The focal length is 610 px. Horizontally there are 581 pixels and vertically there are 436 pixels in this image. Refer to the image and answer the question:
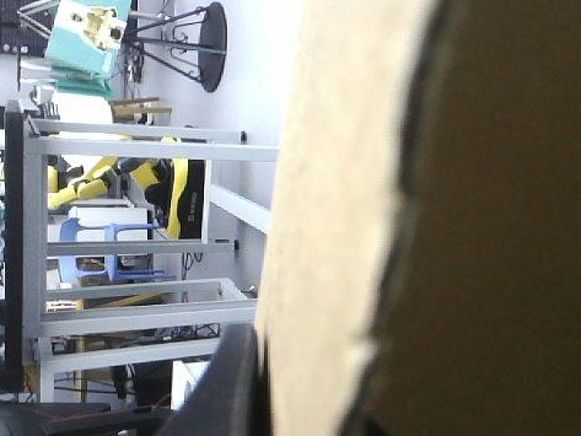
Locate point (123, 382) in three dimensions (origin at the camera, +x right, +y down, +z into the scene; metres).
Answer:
(-0.616, 0.607, 2.232)

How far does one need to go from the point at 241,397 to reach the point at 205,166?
9.296 feet

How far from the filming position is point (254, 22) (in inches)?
103.00

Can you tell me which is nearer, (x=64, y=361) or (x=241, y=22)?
(x=64, y=361)

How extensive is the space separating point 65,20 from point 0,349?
165.6 cm

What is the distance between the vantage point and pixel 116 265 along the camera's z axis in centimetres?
361.7

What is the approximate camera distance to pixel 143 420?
4.999 ft

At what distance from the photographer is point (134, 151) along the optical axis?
5.722 feet

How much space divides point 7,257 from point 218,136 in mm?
1335

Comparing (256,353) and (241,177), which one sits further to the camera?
(241,177)

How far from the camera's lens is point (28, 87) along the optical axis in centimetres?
308.1

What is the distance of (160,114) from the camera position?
391.9 centimetres

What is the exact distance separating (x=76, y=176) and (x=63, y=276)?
0.685 meters

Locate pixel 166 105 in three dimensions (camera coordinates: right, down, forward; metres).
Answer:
(-0.805, -0.735, 3.902)

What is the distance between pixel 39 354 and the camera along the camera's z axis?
1811 millimetres

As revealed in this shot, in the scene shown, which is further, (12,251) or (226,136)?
(226,136)

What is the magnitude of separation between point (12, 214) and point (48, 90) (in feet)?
5.505

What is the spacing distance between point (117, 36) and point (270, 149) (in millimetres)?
1418

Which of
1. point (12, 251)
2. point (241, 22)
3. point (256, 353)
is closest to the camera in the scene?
point (256, 353)

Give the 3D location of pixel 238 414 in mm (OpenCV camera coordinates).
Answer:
(-7, 27, 83)

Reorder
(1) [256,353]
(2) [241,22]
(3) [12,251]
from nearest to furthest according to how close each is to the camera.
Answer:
(1) [256,353] → (3) [12,251] → (2) [241,22]

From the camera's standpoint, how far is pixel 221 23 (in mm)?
2987

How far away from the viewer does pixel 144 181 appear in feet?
11.114
